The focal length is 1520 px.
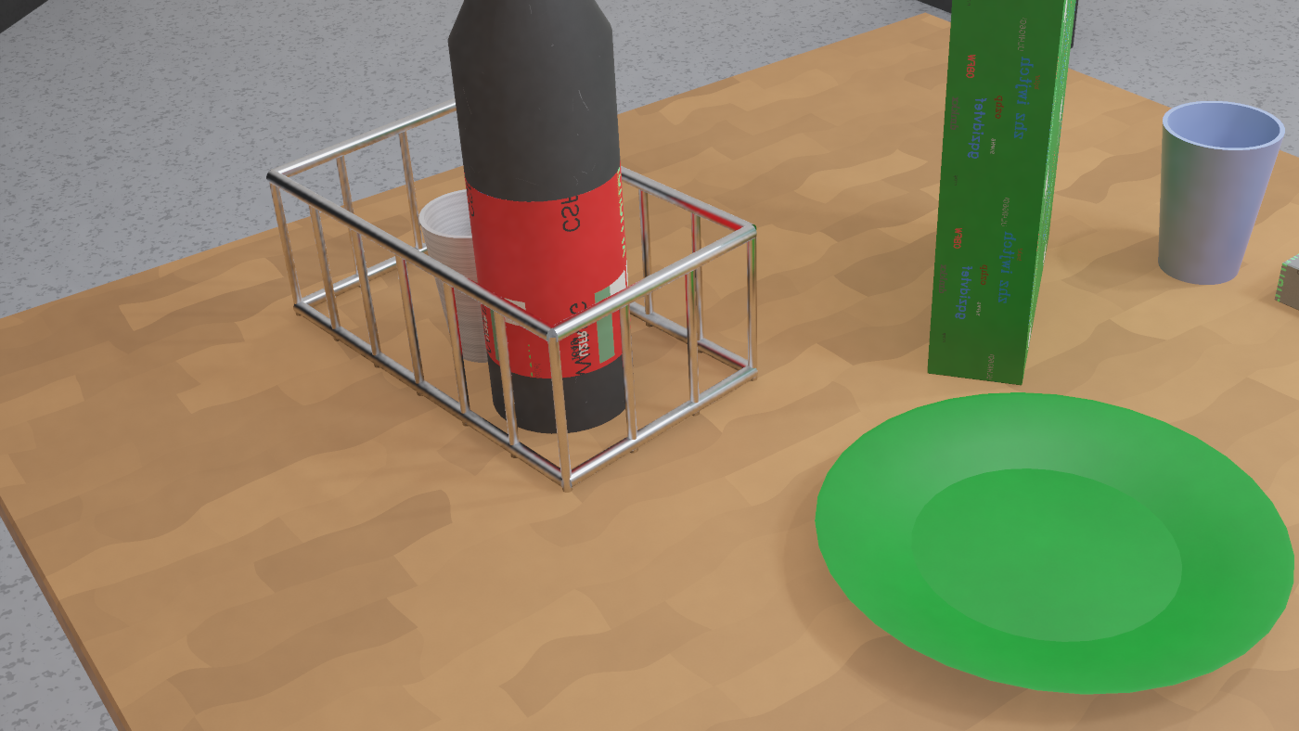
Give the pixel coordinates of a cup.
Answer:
(1213, 186)

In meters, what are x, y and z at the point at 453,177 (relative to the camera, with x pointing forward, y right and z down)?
(1.196, -0.154, -0.148)

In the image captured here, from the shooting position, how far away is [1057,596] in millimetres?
764

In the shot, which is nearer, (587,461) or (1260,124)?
(587,461)

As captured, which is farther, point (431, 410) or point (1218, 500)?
point (431, 410)

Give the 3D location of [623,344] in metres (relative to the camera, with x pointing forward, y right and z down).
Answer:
(0.844, -0.014, -0.012)

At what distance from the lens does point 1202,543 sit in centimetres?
78.6

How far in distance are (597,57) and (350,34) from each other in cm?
286.0

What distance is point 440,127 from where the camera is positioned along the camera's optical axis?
306.1 centimetres

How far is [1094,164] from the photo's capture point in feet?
3.819

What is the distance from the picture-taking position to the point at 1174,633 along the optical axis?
28.77 inches

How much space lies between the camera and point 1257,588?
744mm

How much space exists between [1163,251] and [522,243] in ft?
1.491

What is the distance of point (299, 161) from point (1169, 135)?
0.559 metres

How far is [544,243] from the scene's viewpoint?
83.3cm

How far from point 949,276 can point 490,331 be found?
27.2cm

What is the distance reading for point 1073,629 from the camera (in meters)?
0.744

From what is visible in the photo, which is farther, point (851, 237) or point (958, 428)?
point (851, 237)
